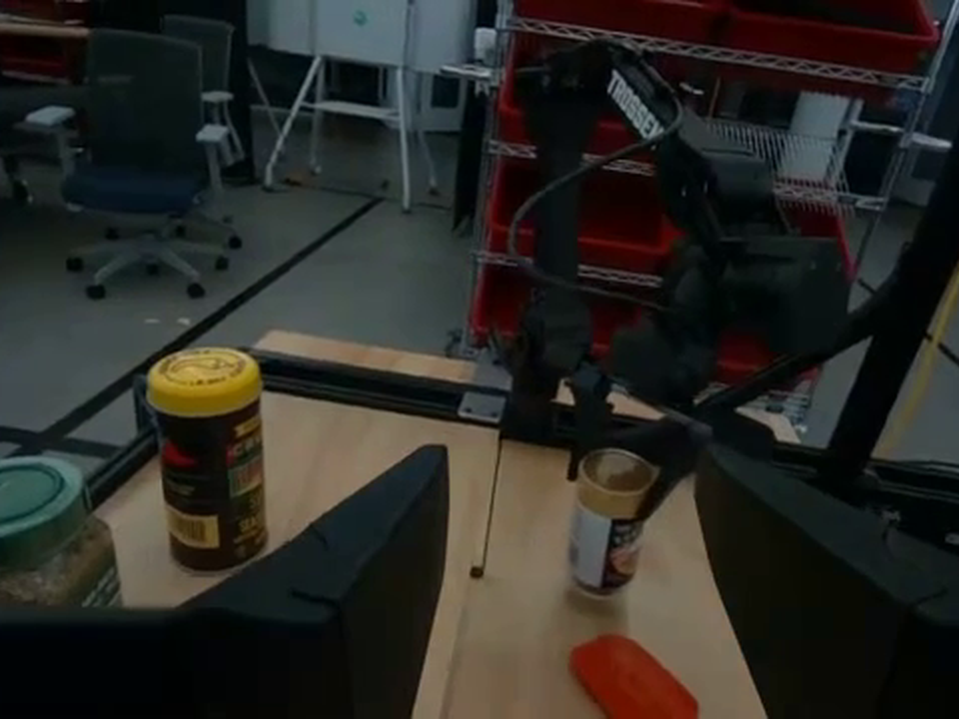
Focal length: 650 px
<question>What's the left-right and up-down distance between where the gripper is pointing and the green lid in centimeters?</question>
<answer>17.6 centimetres left, 5.9 centimetres down.</answer>
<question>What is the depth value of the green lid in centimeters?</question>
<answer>Approximately 20.6 centimetres.</answer>
